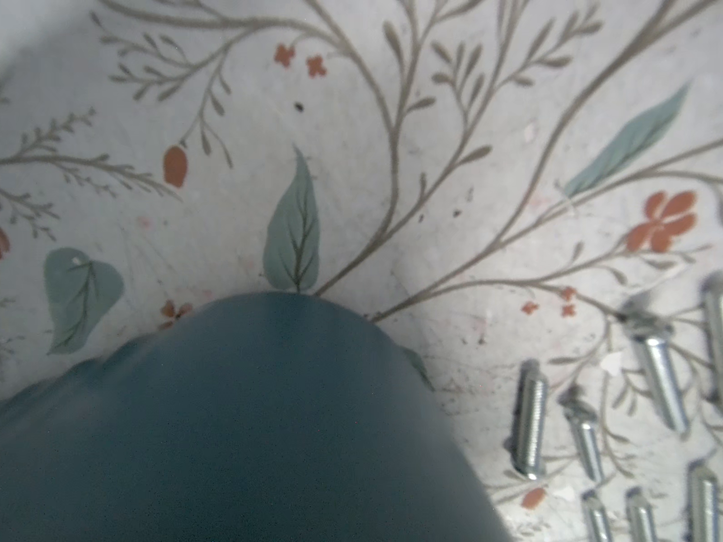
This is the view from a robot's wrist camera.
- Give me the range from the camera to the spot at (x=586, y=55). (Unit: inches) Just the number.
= 2.7
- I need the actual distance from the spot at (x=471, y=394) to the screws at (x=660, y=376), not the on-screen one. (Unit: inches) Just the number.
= 2.0
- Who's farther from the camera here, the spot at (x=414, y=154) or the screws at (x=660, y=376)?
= screws at (x=660, y=376)
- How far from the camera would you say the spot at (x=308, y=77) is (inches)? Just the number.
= 2.5
